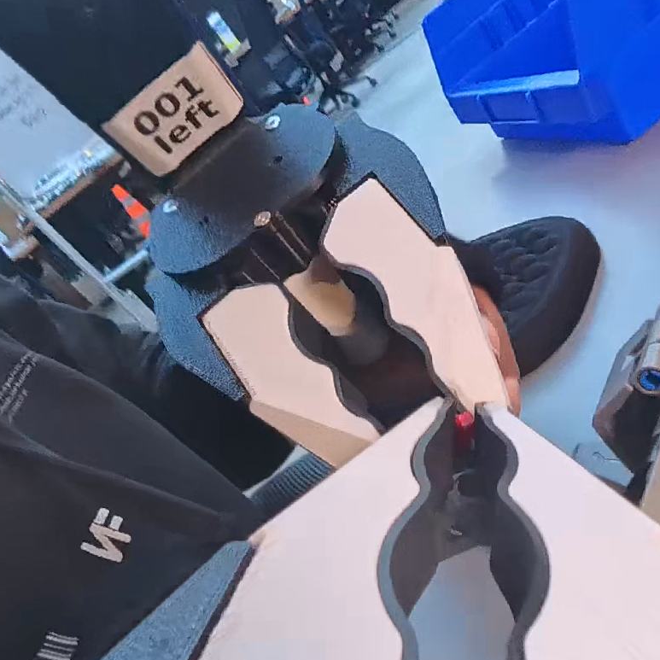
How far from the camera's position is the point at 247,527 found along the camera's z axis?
0.298 metres

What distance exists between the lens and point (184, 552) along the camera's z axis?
276mm

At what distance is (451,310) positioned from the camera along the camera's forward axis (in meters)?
0.180

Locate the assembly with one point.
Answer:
(463,435)

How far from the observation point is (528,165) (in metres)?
0.513

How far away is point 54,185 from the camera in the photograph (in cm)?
338.6

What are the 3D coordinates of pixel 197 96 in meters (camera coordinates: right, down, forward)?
(-0.037, -0.068, 0.249)

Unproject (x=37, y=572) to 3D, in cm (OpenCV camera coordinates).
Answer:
(-9.4, 8.3, 23.8)

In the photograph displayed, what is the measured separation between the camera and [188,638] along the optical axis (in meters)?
0.079

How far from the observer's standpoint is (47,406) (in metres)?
0.315

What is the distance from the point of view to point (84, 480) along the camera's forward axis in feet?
0.920
